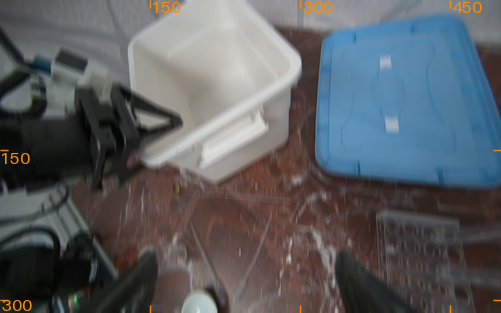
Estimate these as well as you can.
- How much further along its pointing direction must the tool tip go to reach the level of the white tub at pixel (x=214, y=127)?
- 141 mm
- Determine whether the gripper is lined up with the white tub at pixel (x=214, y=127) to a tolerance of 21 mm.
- Nope
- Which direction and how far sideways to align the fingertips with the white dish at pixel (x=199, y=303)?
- Left by 70 mm
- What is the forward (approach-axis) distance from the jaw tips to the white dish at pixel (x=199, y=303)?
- 94 mm
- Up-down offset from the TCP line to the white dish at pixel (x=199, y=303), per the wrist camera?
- Down by 237 mm
